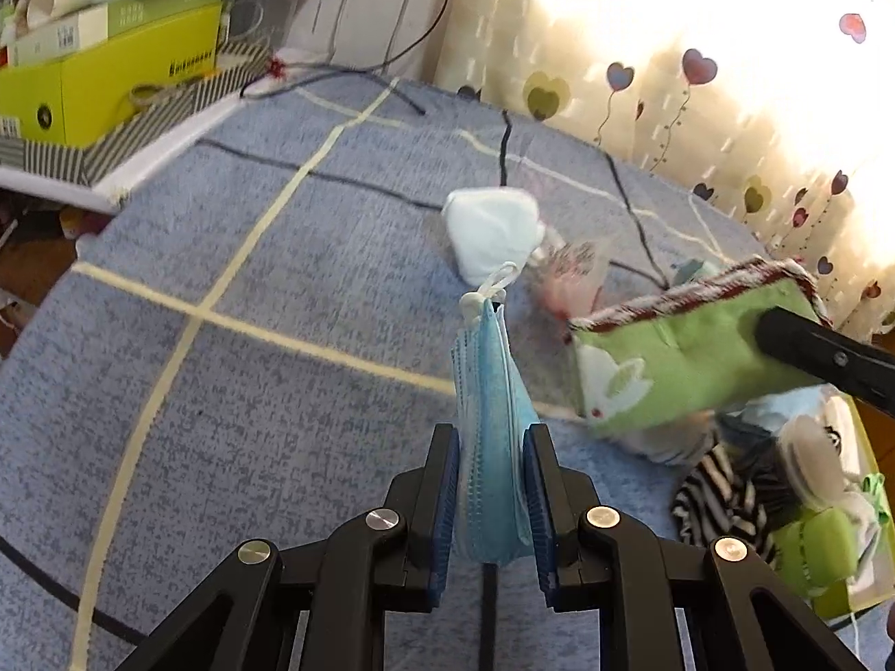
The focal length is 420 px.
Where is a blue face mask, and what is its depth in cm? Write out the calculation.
Location: (494, 403)
Endpoints: (458, 414), (535, 413)
Apparent span = sqrt((535 - 458)**2 + (414 - 413)**2) = 77 px
Actual span ~ 2.3 cm
Depth = focal length * actual span / apparent span = 420 * 2.3 / 77 = 12.5 cm
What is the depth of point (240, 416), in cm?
16.3
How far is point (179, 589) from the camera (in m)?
0.105
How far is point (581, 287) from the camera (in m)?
0.249
